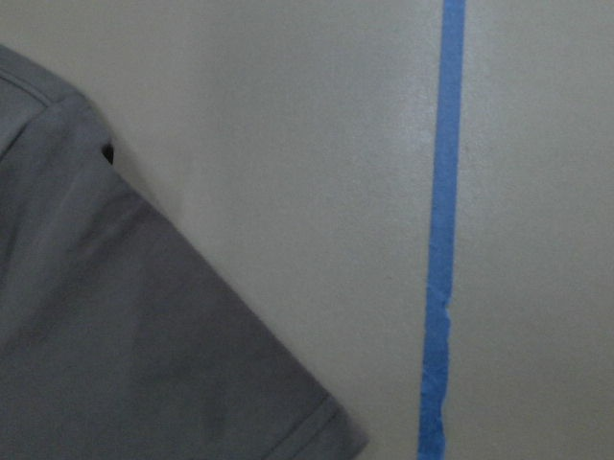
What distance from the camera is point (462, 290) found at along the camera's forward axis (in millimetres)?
180

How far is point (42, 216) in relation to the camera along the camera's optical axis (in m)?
0.203

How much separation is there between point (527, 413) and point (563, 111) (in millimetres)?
128

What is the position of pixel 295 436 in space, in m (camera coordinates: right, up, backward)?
(-0.005, -0.080, -0.171)

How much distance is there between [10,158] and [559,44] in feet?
0.859

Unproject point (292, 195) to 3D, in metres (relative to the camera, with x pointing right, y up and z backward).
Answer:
(-0.007, 0.015, -0.197)

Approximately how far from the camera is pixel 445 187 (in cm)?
19.1

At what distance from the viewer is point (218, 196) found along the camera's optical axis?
0.199 metres

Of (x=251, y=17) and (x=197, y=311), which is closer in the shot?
(x=197, y=311)

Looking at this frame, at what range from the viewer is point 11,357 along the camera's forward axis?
18.9 cm

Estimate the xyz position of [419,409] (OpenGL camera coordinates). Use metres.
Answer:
(0.043, -0.070, -0.170)

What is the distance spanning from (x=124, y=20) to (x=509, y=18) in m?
0.191

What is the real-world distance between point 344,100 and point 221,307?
0.109 metres

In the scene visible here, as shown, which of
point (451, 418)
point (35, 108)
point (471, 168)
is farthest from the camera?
point (35, 108)

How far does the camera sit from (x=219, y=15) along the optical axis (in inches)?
8.80

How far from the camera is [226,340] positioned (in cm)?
18.3

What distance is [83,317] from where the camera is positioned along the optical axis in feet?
0.625

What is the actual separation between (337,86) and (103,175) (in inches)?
4.58

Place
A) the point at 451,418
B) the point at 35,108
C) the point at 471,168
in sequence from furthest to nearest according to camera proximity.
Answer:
1. the point at 35,108
2. the point at 471,168
3. the point at 451,418

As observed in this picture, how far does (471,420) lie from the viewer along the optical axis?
0.550ft

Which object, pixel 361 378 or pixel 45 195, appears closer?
pixel 361 378

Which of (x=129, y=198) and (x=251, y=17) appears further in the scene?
(x=251, y=17)

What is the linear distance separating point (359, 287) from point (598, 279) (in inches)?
3.72
